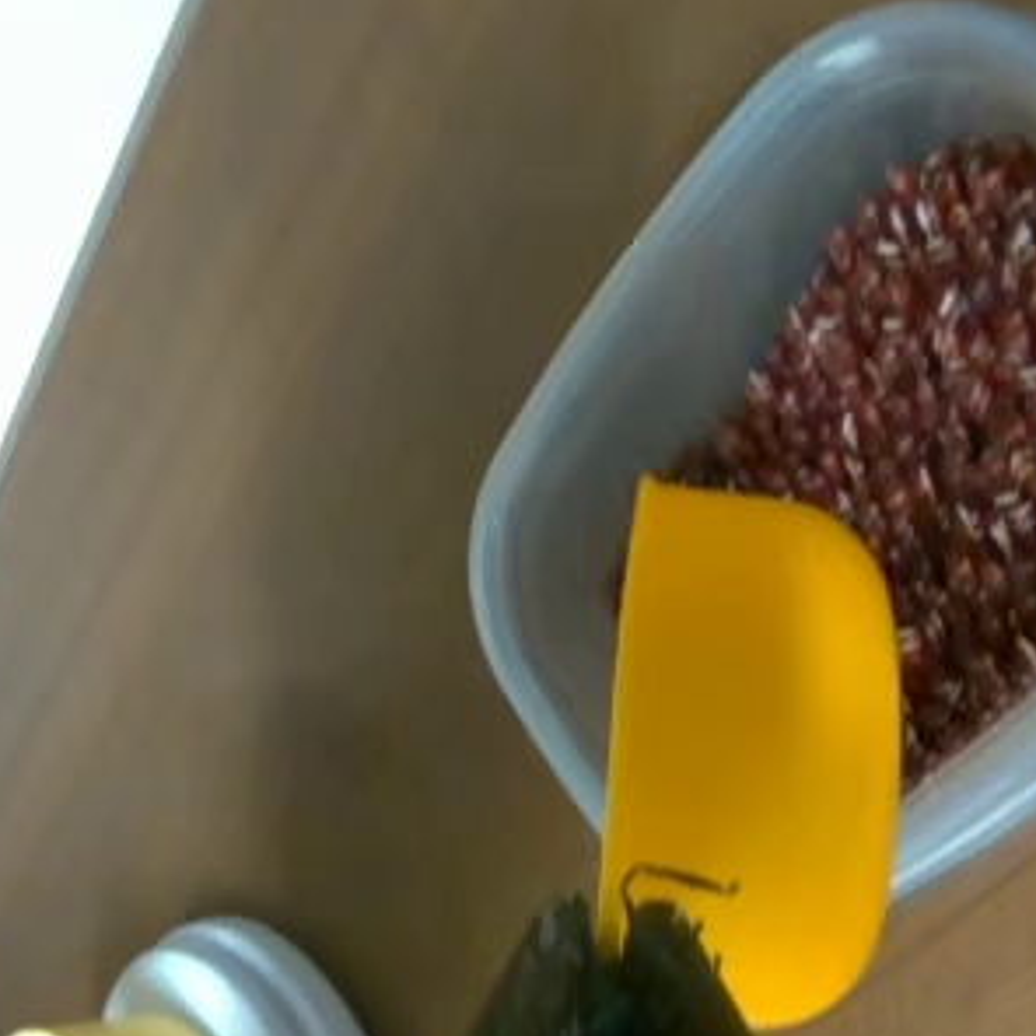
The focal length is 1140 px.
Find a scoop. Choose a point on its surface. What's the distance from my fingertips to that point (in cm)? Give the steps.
Where the fingertips would meet: pixel (621, 954), depth ~ 9.5 cm
Scoop: pixel (754, 701), depth ~ 11.8 cm
Forward = object depth - fingertip depth = 11.8 - 9.5 = 2.3 cm
Right of the fingertips ~ 1.4 cm
Down from the fingertips ~ -1.8 cm
Distance = sqrt(forward**2 + right**2 + down**2) = sqrt(2.3**2 + 1.4**2 + (-1.8)**2) = 3.2 cm
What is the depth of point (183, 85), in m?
0.437
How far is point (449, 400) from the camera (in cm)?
35.8
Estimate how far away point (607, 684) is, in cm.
24.8
